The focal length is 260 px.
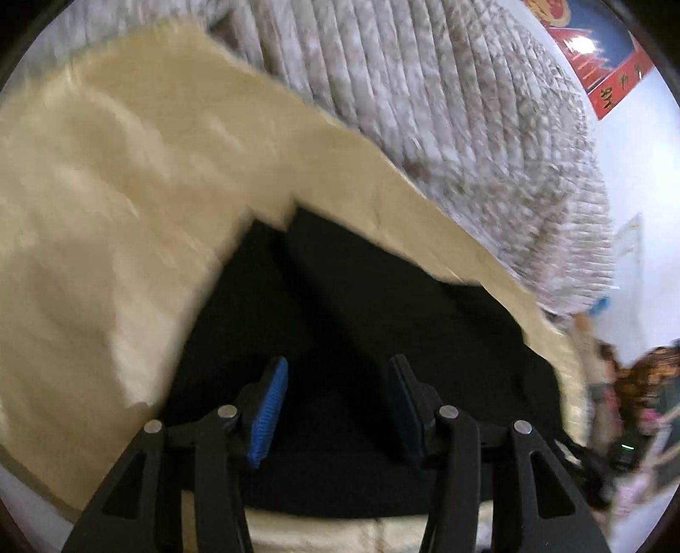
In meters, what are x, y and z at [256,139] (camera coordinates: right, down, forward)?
(-0.080, -0.151, 0.220)

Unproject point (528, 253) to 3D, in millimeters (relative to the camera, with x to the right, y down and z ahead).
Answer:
(509, -102, 552)

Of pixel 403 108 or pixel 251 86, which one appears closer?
pixel 251 86

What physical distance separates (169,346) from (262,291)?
0.064 metres

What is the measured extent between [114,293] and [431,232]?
14.02 inches

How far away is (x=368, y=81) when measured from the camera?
1.062 feet

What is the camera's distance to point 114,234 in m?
0.101

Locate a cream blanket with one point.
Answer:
[106,204]

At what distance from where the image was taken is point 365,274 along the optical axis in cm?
20.3

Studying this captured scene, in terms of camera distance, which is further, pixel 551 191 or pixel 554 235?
pixel 554 235

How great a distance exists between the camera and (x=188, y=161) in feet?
0.510

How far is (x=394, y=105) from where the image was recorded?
0.352 metres

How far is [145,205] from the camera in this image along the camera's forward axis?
121mm

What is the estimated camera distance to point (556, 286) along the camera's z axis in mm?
666

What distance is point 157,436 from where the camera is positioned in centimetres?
5.8

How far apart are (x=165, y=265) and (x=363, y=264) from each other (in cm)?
14.5

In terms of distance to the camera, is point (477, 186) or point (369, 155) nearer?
point (369, 155)

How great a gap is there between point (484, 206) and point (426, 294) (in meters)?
0.398
